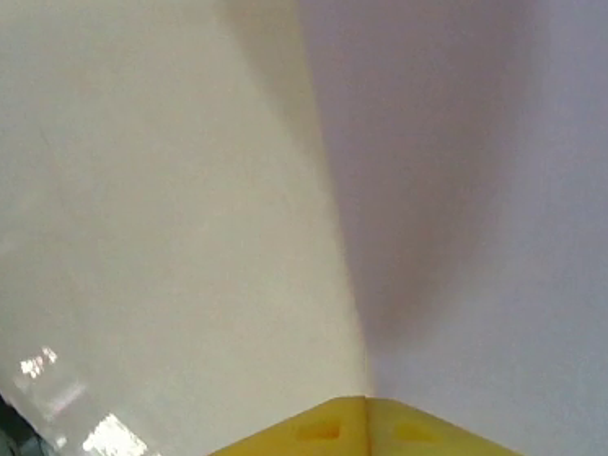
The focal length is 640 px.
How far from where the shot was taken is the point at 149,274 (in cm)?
14.4

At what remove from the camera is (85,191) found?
145 mm

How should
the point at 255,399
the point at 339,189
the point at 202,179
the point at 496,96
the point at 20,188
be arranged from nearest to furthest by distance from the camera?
the point at 496,96 < the point at 339,189 < the point at 202,179 < the point at 255,399 < the point at 20,188

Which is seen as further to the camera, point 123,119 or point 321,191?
point 123,119

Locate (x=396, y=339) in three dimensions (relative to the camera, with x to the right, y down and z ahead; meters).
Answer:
(0.014, 0.017, 0.096)

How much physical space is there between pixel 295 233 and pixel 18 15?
7.3cm

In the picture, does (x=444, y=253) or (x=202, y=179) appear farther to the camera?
(x=202, y=179)

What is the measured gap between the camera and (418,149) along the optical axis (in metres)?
0.075

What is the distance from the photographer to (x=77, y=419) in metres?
0.252

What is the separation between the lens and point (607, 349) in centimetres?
7.1

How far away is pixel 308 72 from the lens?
81 mm

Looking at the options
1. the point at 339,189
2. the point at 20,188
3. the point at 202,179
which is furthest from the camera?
the point at 20,188

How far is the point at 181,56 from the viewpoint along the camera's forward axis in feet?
0.319

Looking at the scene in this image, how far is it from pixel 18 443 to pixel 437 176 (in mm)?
308

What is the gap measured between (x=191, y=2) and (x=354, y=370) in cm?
6.3

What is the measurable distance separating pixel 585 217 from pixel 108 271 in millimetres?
121

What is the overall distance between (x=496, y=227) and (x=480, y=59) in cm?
2.0

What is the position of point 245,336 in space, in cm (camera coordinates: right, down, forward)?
(-1.1, 2.1, 12.8)

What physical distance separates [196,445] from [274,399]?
0.055 metres

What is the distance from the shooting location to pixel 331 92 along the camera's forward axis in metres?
0.080

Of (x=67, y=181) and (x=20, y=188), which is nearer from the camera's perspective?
(x=67, y=181)

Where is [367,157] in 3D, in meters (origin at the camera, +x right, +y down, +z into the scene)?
(0.008, -0.009, 0.082)

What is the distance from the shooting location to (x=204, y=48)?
0.305 ft
